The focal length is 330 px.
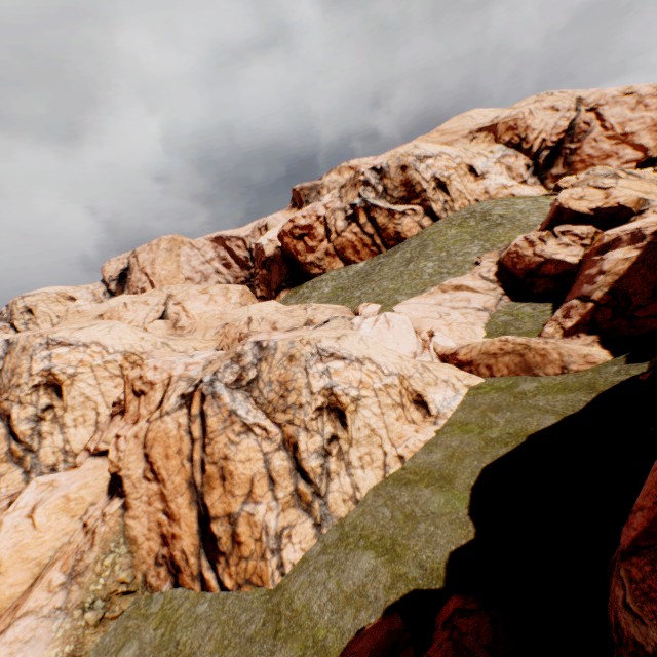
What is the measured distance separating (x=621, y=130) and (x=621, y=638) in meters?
75.4

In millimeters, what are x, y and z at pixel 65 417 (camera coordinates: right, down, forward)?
(-21129, 7125, 26359)

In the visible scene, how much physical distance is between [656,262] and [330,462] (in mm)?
17543

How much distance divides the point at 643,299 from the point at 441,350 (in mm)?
9373

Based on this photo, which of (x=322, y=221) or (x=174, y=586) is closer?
(x=174, y=586)

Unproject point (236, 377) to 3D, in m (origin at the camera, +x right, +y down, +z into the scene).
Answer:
(-4.23, 2.25, 15.13)

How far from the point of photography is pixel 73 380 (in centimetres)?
2706

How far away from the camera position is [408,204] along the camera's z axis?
51.1 m

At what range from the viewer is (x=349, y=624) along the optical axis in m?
8.79

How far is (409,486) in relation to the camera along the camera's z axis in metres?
12.4

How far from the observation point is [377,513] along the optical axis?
1191 cm

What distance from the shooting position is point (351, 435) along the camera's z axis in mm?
13664

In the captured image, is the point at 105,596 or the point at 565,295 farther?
the point at 565,295

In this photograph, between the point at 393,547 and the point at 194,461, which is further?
the point at 194,461

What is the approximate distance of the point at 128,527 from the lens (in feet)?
46.9

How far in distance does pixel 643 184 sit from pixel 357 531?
30.4m

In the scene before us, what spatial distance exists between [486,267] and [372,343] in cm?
1641

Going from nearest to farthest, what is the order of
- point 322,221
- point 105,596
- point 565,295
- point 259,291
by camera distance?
point 105,596, point 565,295, point 322,221, point 259,291

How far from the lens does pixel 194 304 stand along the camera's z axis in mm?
47688

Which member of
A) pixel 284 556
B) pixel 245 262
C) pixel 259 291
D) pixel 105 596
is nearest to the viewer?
pixel 284 556

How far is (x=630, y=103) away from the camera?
176ft

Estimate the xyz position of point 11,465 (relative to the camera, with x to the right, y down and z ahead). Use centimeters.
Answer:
(-2366, 1024, 2455)

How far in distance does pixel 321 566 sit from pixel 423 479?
461 centimetres
